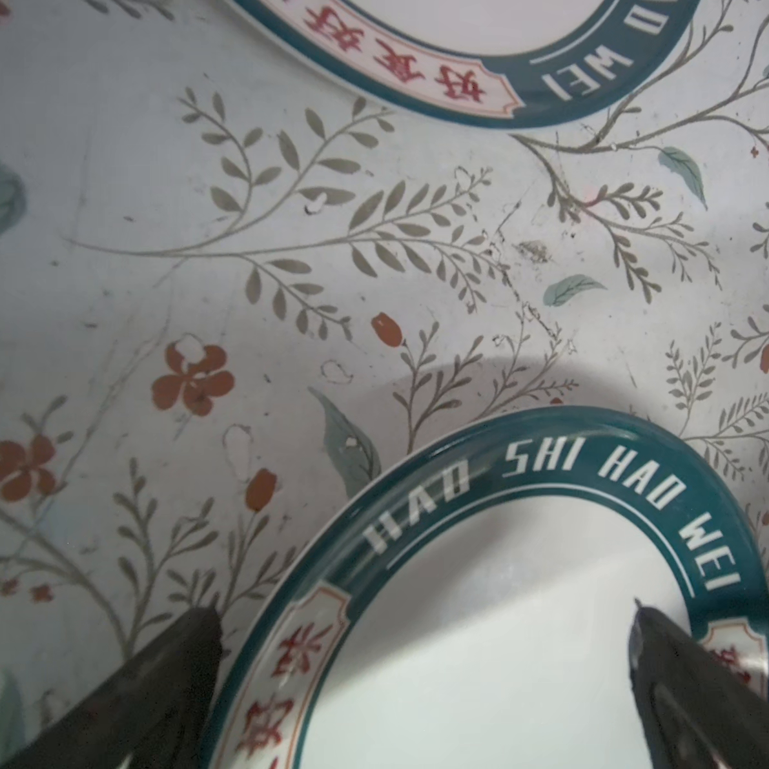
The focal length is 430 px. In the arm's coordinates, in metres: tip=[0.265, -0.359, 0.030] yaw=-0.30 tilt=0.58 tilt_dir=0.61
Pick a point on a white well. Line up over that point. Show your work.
White well: pixel (424, 614)
Going straight down, the gripper lands at: (404, 589)
Offset right in the image ≈ 0.006 m
Offset up in the image ≈ -0.007 m
Image right, in the arm's axes = (cos(yaw), sin(yaw)) = (cos(-0.30), sin(-0.30)) = (0.955, -0.296)
Image up, in the arm's axes = (-sin(yaw), cos(yaw)) = (0.296, 0.955)
Move = offset right * image right + offset up * image up = 0.006 * (0.955, -0.296) + (-0.007) * (0.296, 0.955) = (0.004, -0.008) m
New position = tip + move = (0.265, -0.359) + (0.004, -0.008) = (0.269, -0.367) m
Distance to move = sqrt(0.004^2 + (-0.008)^2) = 0.009 m
Lined up already (within 0.02 m)? 0.009 < 0.02, so yes
